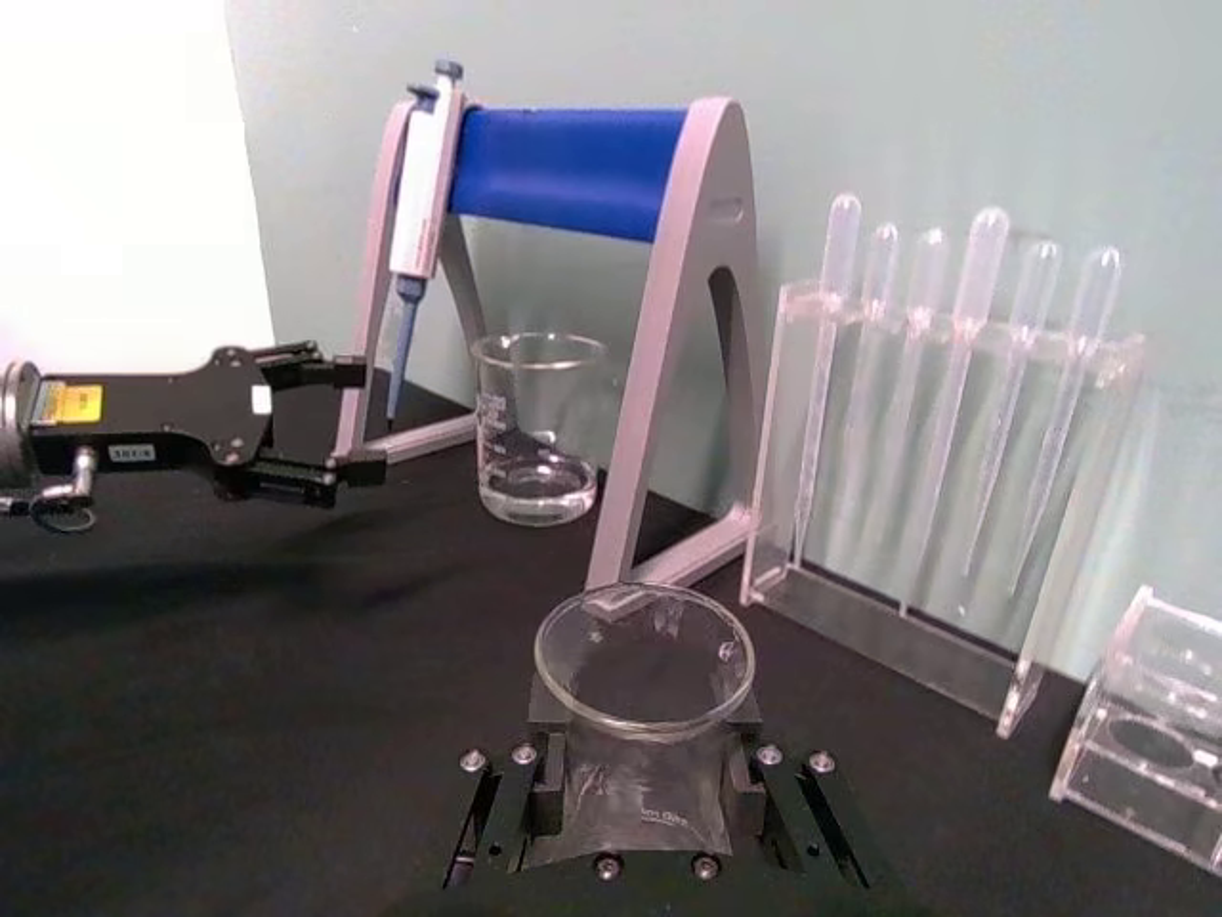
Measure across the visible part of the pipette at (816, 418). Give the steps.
Physical span ≈ 20.5 cm
Endpoints: (796, 560), (848, 195)
Apparent span = √((848 - 796)² + (560 - 195)²) = 369 px
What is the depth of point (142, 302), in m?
0.91
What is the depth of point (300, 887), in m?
0.27
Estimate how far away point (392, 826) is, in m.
0.29
